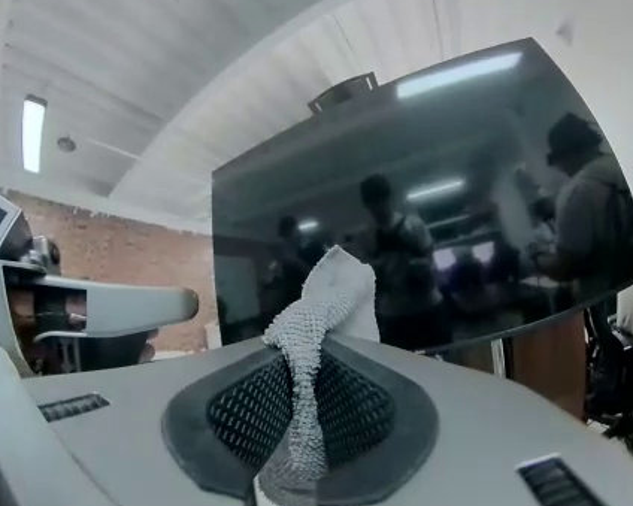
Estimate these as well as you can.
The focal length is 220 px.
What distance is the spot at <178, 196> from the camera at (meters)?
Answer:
Estimated at 3.329 m.
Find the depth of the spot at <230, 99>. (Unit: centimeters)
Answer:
180.1 cm from the camera.
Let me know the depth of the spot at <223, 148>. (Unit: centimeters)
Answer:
About 250.2 cm from the camera.
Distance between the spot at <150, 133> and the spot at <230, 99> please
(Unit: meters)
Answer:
Looks like 1.084 m.
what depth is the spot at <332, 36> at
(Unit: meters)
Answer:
Maybe 1.317 m.
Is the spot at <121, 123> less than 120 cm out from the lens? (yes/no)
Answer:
no
